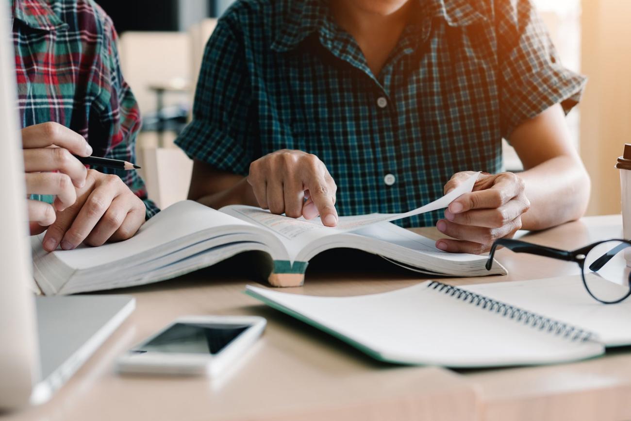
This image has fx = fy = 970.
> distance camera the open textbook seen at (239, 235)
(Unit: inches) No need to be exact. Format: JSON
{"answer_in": 36}
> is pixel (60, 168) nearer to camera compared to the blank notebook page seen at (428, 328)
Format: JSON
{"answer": false}
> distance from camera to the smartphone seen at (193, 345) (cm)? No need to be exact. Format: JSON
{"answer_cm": 71}
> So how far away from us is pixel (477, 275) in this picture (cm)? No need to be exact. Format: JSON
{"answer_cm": 97}
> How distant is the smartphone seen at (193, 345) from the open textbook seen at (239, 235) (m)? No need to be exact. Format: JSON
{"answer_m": 0.22}
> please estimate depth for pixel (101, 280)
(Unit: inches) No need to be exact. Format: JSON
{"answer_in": 35}
